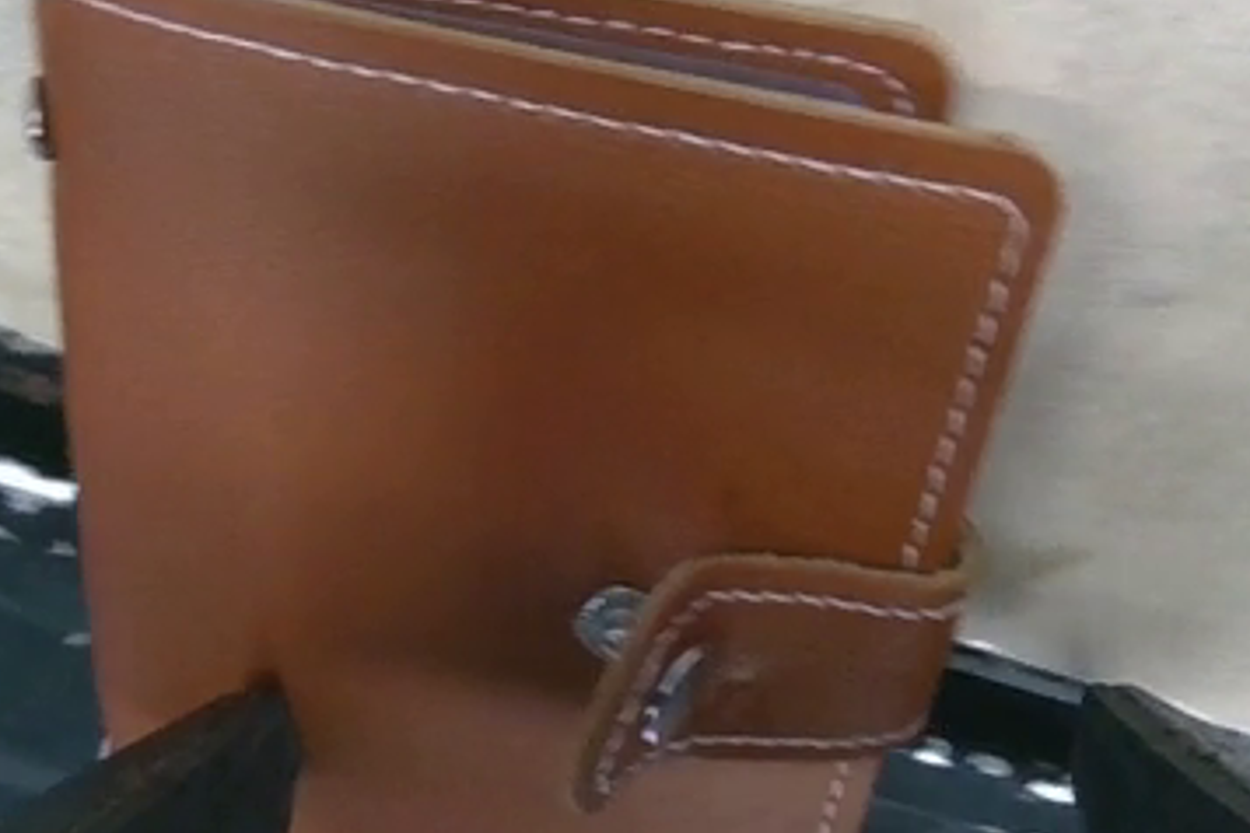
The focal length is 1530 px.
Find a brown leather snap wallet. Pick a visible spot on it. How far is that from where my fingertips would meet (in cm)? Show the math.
Where the fingertips would meet: pixel (674, 735), depth ≈ 14.8 cm
Brown leather snap wallet: pixel (547, 250), depth ≈ 11.4 cm
Ahead = object depth − fingertip depth = 11.4 − 14.8 = -3.4 cm
Right of the fingertips ≈ -0.9 cm
Down from the fingertips ≈ -4.2 cm
Straight-line distance = √(ahead² + right² + down²) = √((-3.4)² + (-0.9)² + (-4.2)²) = 5.5 cm
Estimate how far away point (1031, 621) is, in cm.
15.3
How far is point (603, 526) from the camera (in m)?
0.127
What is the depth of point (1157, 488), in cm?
14.2
